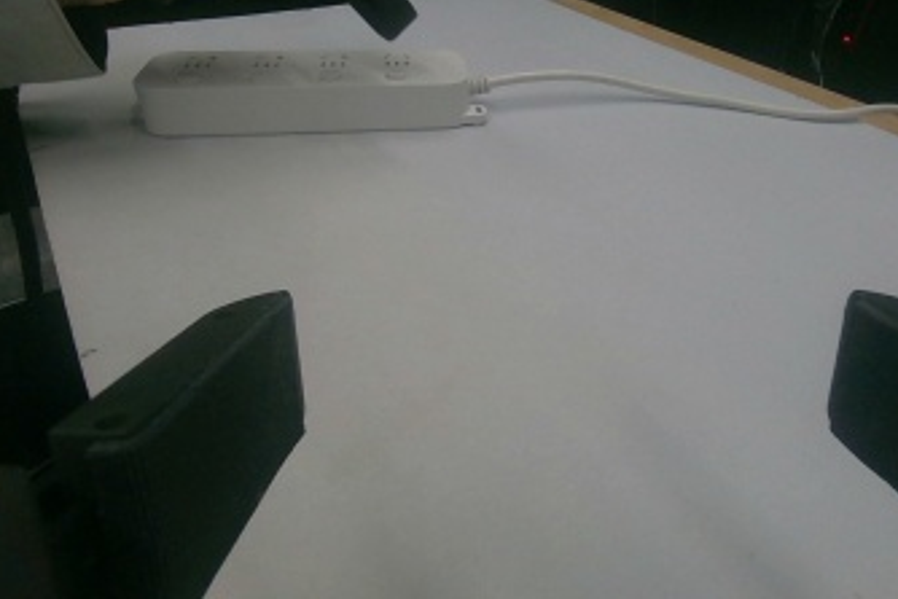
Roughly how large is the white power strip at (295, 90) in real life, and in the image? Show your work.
Actual size ≈ 19.6 cm
Edge pixels: (138, 95), (466, 86)
Apparent size = √((466 - 138)² + (95 - 86)²) = 328 px
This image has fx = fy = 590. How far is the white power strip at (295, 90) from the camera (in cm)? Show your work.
Depth = focal length × actual size / apparent size = 590 × 19.6 / 328 = 35.3 cm
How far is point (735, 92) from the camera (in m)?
0.48
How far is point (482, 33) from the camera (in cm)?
55.9
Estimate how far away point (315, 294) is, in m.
0.25
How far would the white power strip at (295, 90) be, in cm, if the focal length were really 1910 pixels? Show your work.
Depth = focal length × actual size / apparent size = 1910 × 19.6 / 328 = 114.1 cm
